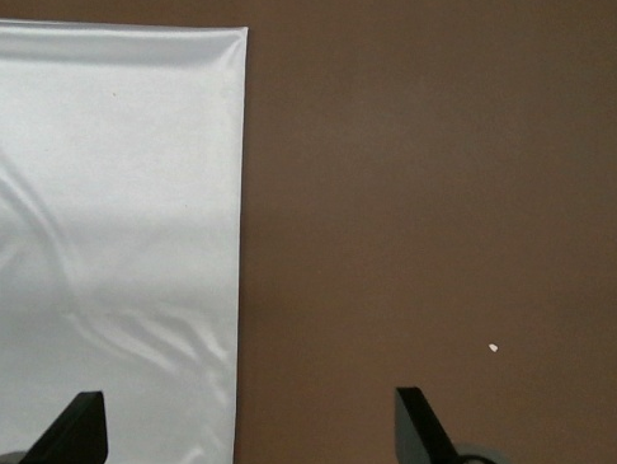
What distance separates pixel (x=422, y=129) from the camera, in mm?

555 millimeters.

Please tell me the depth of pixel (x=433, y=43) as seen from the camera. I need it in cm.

Its depth is about 54.5 centimeters.

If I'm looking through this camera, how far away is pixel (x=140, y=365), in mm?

572 millimeters or so.

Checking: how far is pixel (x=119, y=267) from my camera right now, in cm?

It's roughly 55.8 centimeters from the lens.

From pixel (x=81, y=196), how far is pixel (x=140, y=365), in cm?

Straight line: 20.8 centimeters.

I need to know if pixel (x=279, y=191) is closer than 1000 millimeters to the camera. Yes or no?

Yes

